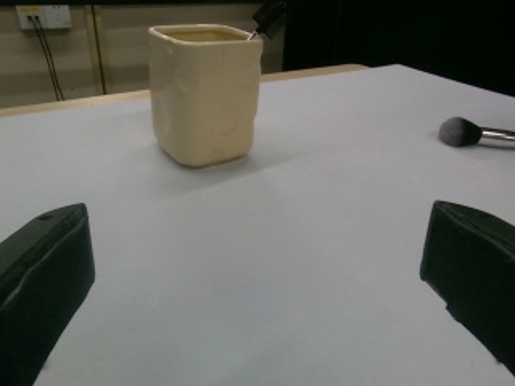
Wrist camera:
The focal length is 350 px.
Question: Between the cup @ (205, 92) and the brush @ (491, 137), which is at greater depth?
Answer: the brush

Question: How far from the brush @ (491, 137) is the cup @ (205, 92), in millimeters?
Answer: around 328 millimeters

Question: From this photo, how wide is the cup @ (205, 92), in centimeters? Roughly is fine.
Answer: around 9 centimeters

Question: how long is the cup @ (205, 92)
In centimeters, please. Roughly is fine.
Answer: around 14 centimeters

